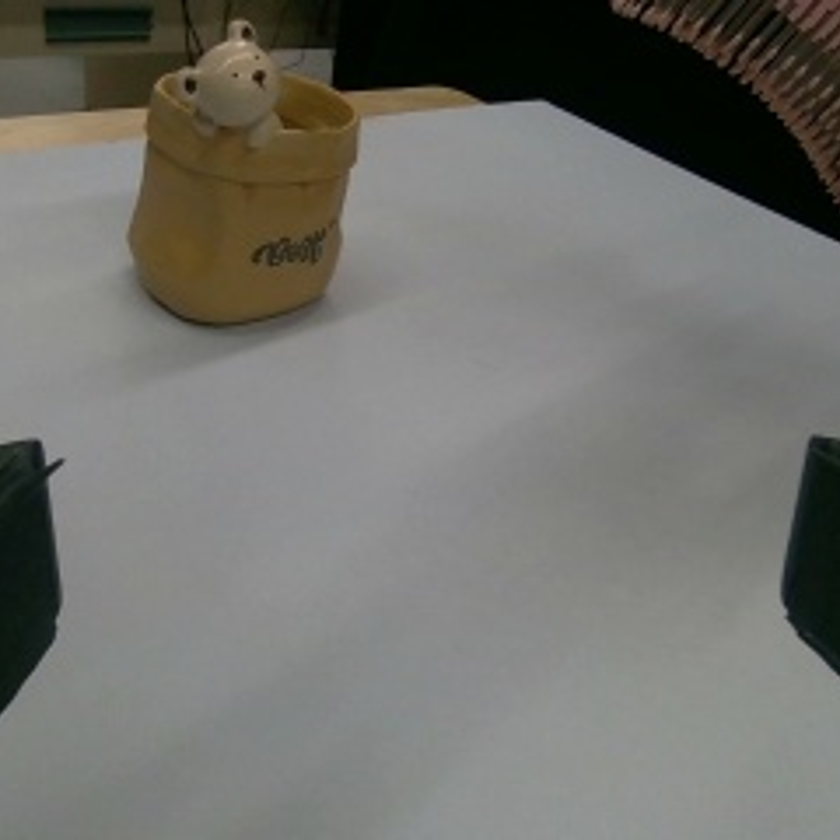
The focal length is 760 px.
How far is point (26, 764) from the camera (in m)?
0.160
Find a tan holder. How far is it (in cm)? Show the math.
Location: (232, 229)
Endpoints: (141, 182), (338, 214)
Apparent size = sqrt((338 - 141)**2 + (214 - 182)**2) = 200 px
Real size ~ 7.4 cm
Depth = focal length * real size / apparent size = 760 * 7.4 / 200 = 28.1 cm
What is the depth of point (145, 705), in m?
0.175
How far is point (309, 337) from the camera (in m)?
0.306
